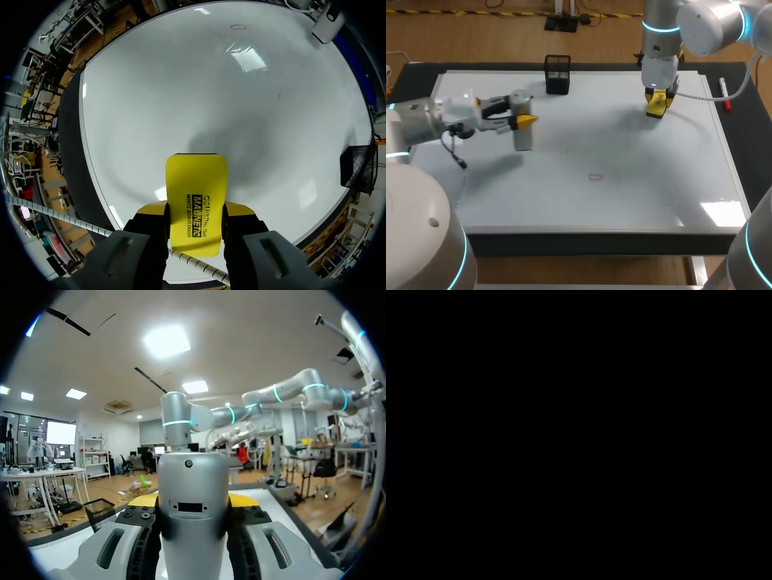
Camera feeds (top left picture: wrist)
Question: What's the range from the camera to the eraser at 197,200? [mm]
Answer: Around 92 mm.

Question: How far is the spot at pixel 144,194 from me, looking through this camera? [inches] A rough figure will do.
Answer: Around 6 in.

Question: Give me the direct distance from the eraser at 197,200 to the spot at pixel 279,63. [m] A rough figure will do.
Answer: Around 0.24 m.

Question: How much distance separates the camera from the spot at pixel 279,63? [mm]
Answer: Around 145 mm.

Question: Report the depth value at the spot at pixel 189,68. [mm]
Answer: Around 160 mm.

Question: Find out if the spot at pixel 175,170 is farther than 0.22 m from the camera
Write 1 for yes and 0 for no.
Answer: 0

